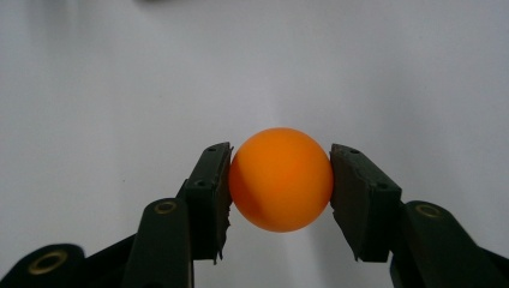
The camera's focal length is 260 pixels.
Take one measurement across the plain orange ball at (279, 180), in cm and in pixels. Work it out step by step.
True span ≈ 3.1 cm
Edges: (245, 215), (317, 143)
Span in the image = √((317 - 245)² + (215 - 143)²) = 102 px
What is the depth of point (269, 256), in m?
0.180
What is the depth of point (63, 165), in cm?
20.8
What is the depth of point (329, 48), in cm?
21.1
